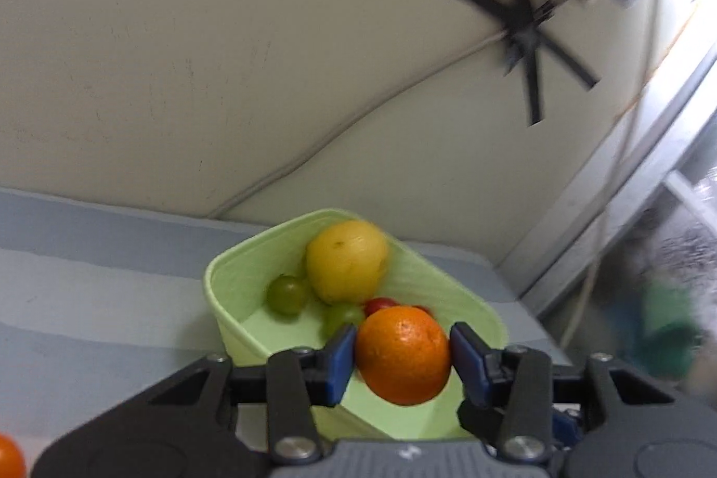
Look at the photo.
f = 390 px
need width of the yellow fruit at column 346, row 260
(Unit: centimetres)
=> 5.7
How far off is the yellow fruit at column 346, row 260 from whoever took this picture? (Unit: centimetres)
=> 24.9
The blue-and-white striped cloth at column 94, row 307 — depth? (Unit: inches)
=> 6.5
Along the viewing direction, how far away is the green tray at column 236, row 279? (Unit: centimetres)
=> 20.8
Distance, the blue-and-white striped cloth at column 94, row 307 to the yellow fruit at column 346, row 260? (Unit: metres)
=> 0.164
